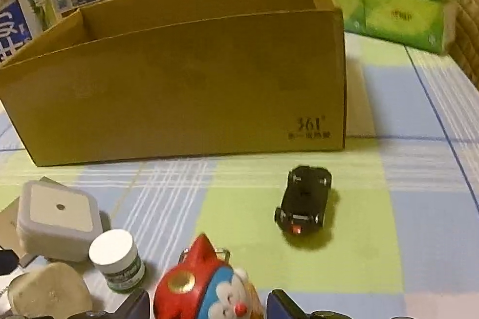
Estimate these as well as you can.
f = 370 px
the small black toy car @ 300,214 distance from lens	23.8 centimeters
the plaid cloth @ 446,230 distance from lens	22.1 centimeters
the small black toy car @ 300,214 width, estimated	3.1 centimeters
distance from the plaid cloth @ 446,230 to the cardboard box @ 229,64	20.5 centimeters
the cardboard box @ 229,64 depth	26.7 centimeters
